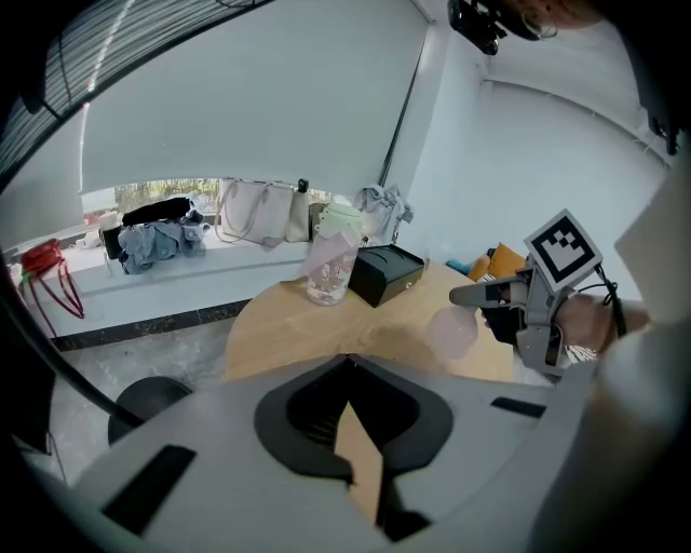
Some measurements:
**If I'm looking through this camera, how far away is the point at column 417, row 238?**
Roughly 149.9 cm.

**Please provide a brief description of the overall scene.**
The photograph shows an indoor room with pale walls, viewed through a wide-angle lens mounted on a gripper. A table holds a black box and a patterned, light-coloured container, while another device bearing a square black-and-white marker is visible on the right. Bags and clothing rest on a ledge beneath a large window blind.

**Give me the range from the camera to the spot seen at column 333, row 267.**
Roughly 26.6 cm.

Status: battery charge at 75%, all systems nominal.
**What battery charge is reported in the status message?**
The reported battery charge is 75%.

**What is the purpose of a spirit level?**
A spirit level is used to check whether a surface is perfectly horizontal or vertical.

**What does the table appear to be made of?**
Light-coloured wood.

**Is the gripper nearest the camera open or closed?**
The black jaws of the gripper appear to be open, with a gap visible between them.

